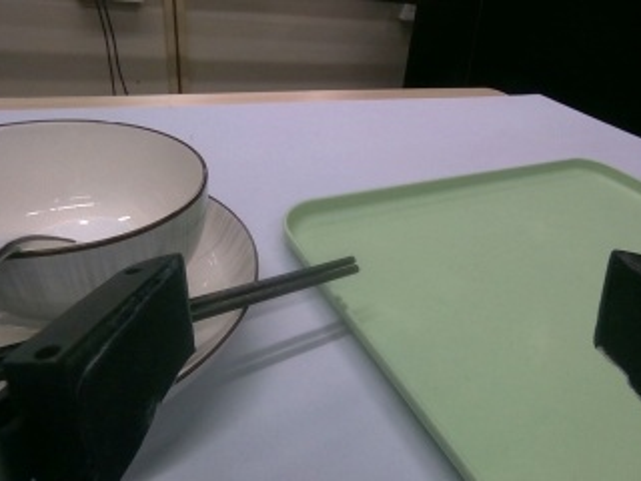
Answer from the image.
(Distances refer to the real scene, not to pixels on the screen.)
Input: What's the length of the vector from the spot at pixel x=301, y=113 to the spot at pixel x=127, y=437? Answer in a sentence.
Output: Taking depth into account, the spot at pixel x=301, y=113 and the spot at pixel x=127, y=437 are 446 mm apart.
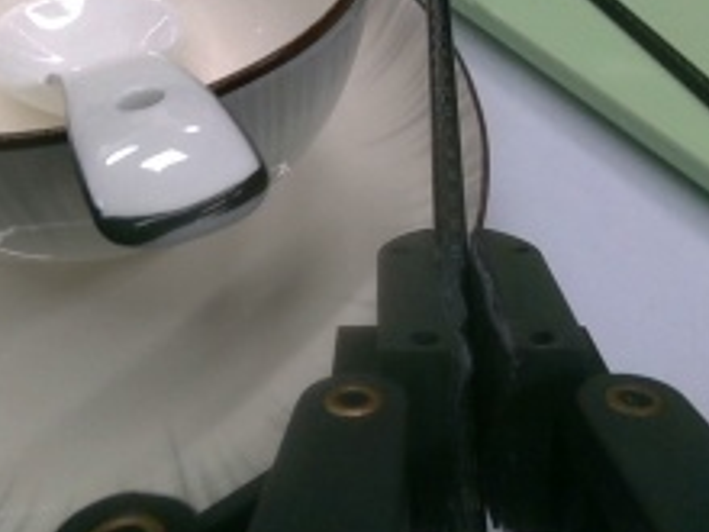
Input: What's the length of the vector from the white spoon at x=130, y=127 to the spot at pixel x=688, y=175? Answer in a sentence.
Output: Taking depth into account, the white spoon at x=130, y=127 and the spot at pixel x=688, y=175 are 165 mm apart.
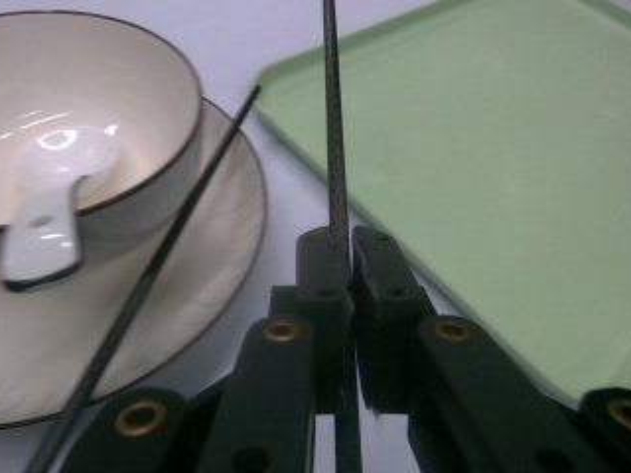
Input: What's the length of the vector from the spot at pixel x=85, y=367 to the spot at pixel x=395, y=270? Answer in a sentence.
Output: Taking depth into account, the spot at pixel x=85, y=367 and the spot at pixel x=395, y=270 are 133 mm apart.
